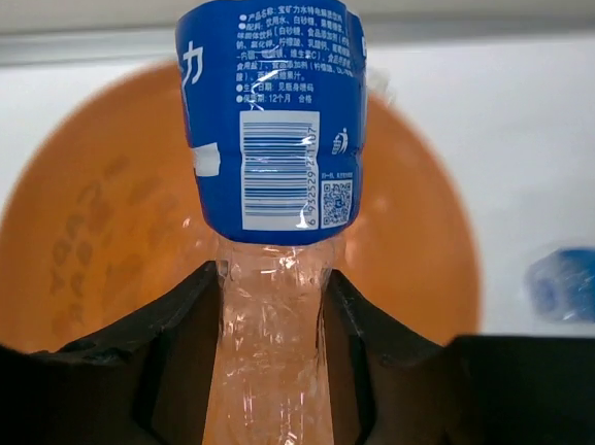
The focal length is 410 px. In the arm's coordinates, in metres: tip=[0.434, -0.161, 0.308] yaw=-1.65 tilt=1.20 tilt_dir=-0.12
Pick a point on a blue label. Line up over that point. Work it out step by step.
Blue label: at (273, 133)
Going straight down, the gripper lands at: (272, 274)
Gap right in the image ≈ -0.003 m
Gap up in the image ≈ 0.027 m
Image right, in the arm's axes = (cos(yaw), sin(yaw)) = (cos(-1.65), sin(-1.65)) = (-0.079, -0.997)
Image up, in the arm's axes = (-sin(yaw), cos(yaw)) = (0.997, -0.079)
Move = gap right × image right + gap up × image up = -0.003 × (-0.079, -0.997) + 0.027 × (0.997, -0.079) = (0.027, 0.001) m
Goal = tip + move = (0.434, -0.161) + (0.027, 0.001) = (0.461, -0.160) m
Length of the move = √(0.027² + 0.001²) = 0.027 m
Lined up before the move (within 0.02 m)? 0.027 ≥ 0.02, so no
